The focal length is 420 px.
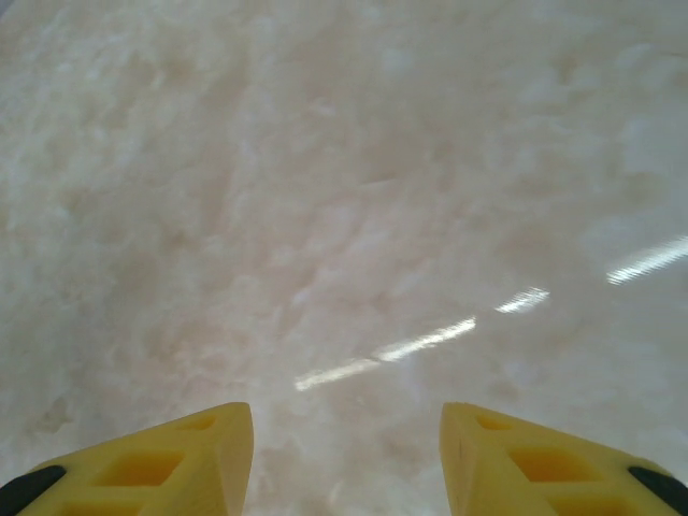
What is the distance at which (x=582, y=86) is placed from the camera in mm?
195

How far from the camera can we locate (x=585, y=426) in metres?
0.190

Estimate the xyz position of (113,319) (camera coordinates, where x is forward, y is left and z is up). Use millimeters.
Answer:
(338, 186, -46)

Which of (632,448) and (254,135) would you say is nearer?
(632,448)

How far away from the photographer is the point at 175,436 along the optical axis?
73mm

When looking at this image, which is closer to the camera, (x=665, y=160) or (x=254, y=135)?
(x=665, y=160)

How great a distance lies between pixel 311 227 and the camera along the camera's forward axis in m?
0.258

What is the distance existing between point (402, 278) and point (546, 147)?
9.6 cm

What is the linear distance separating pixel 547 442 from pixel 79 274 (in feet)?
1.282

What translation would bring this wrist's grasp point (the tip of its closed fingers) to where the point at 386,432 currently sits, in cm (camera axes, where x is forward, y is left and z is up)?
(13.9, -2.3, -5.8)

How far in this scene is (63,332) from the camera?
0.367 meters

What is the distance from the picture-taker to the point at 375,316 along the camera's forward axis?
9.35 inches

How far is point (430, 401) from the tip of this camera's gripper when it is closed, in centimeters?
14.1

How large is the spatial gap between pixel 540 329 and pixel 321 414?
132mm

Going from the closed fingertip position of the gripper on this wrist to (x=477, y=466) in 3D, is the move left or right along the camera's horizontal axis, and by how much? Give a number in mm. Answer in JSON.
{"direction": "right", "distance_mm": 21}

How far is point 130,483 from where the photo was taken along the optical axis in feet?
0.230

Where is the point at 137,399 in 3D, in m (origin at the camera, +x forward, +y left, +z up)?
(0.323, 0.160, -0.105)

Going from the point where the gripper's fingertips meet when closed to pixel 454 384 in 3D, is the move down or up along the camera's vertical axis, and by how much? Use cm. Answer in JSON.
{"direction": "down", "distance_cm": 2.7}

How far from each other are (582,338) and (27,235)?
1.520ft

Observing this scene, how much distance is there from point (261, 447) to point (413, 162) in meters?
0.199

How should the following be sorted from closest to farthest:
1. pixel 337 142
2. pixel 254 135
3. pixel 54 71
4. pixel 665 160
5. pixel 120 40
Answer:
pixel 665 160 < pixel 337 142 < pixel 254 135 < pixel 120 40 < pixel 54 71

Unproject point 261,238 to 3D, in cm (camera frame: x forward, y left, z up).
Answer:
(27.5, 5.4, 1.6)

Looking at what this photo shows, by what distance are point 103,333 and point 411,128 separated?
11.41 inches

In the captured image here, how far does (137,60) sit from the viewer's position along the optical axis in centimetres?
33.7

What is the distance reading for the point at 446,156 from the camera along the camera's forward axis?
22.3cm

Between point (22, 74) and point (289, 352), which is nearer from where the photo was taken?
point (289, 352)

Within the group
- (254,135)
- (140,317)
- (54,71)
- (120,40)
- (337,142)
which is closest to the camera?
(337,142)
